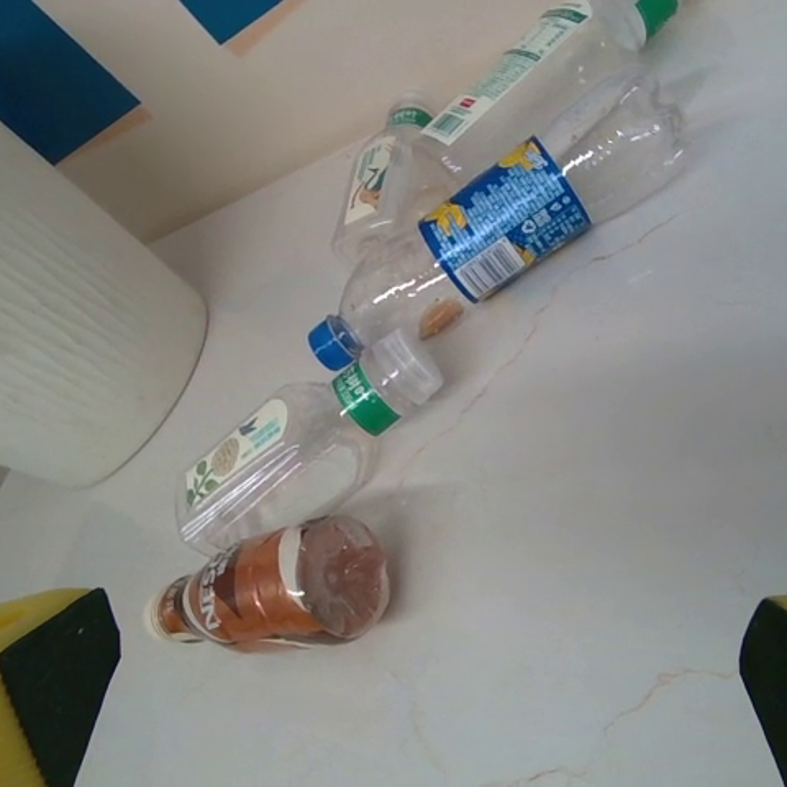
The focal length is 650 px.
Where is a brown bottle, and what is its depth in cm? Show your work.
Position in the image: (300, 586)
Endpoints: (255, 539), (278, 646)
Size in the image = √((278 − 255)² + (646 − 539)²) = 109 px
Actual size ≈ 4.8 cm
Depth = focal length × actual size ÷ size in the image = 650 × 4.8 ÷ 109 = 28.6 cm
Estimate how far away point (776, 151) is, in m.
0.313
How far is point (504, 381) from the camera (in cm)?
34.1
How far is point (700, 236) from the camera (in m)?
0.314
